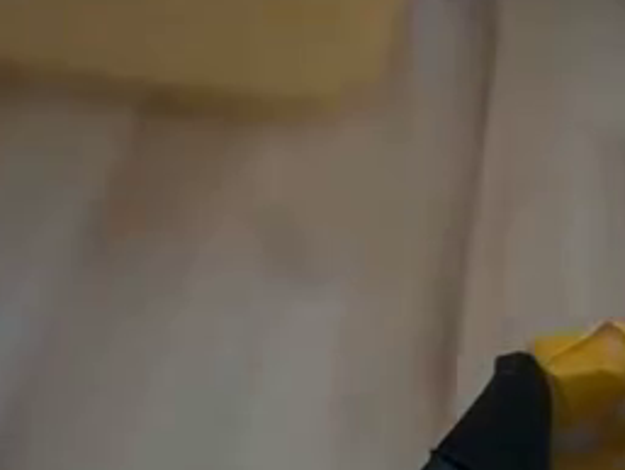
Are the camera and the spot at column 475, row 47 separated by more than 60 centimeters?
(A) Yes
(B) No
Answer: B
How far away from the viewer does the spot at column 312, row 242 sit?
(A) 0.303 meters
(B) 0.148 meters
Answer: A
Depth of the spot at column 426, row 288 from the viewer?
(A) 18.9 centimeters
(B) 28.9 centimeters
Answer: B
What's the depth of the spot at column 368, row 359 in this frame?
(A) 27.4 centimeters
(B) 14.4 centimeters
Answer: A
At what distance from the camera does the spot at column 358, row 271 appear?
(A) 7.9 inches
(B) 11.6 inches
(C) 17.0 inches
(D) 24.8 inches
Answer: B
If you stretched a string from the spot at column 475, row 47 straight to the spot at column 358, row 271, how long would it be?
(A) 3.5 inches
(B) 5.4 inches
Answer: B
